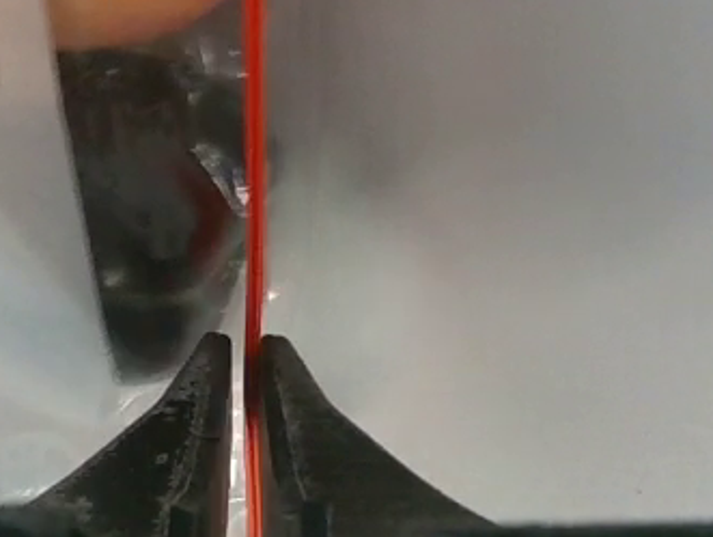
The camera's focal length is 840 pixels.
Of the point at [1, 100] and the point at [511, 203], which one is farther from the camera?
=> The point at [511, 203].
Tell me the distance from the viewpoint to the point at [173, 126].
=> 14.2 cm.
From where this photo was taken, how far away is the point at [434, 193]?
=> 15.9 cm.
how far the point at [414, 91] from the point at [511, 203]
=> 2.7 cm.
